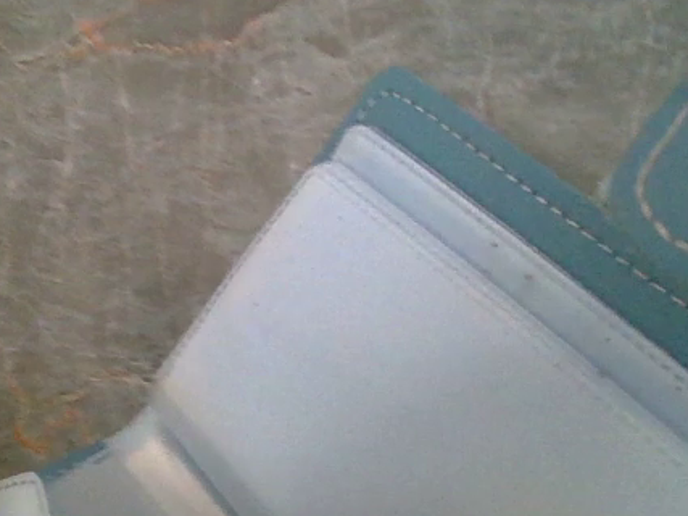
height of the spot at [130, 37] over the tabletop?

0.0 centimetres

